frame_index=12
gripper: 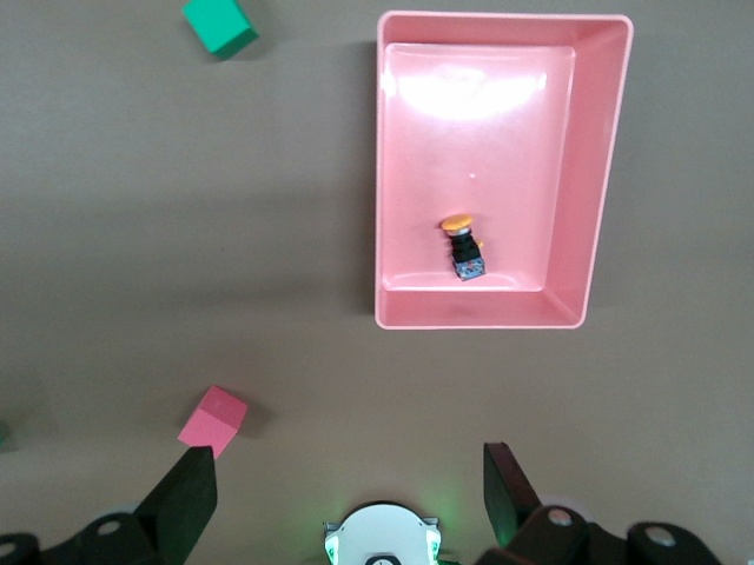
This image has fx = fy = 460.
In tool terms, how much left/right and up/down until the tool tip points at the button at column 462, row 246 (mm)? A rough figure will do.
117 mm right / 59 mm up
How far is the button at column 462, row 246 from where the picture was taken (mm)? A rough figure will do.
568 mm
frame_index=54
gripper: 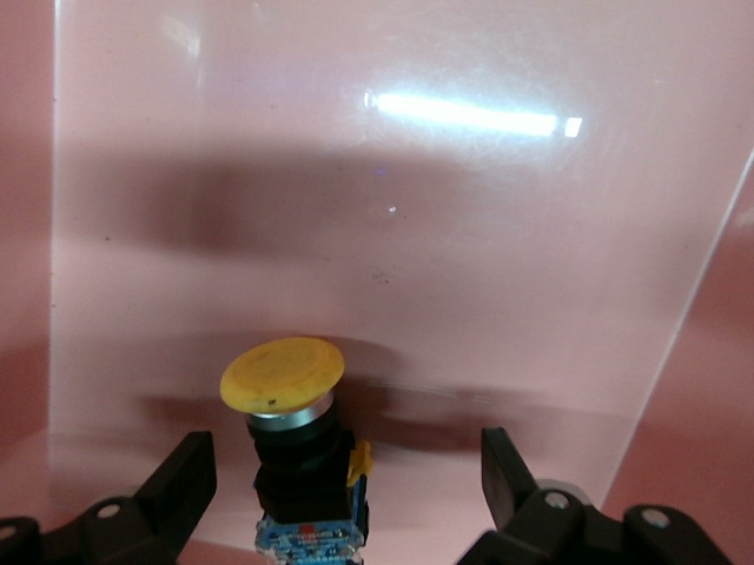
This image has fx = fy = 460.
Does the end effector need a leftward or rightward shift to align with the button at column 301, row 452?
Left
